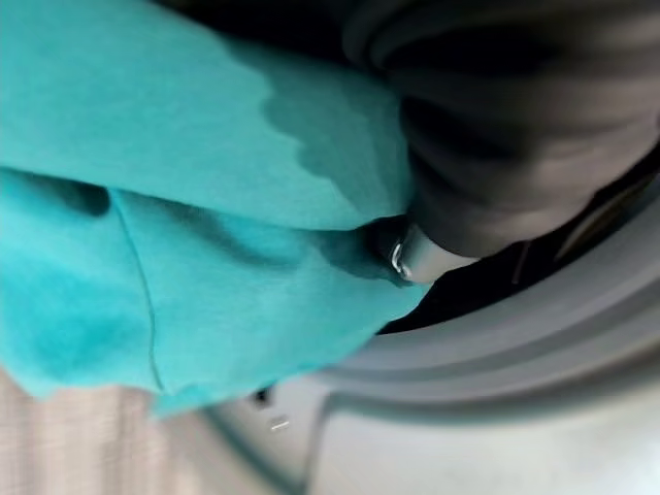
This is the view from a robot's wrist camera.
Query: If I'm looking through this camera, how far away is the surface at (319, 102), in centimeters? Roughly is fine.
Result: About 7 cm.
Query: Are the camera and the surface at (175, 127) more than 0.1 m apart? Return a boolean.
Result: False
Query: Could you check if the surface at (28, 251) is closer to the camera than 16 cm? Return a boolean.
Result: True
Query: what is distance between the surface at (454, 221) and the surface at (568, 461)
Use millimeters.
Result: About 92 mm.
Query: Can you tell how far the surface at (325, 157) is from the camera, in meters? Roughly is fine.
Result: About 0.07 m.
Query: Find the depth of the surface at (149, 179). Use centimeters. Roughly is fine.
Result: About 7 cm.
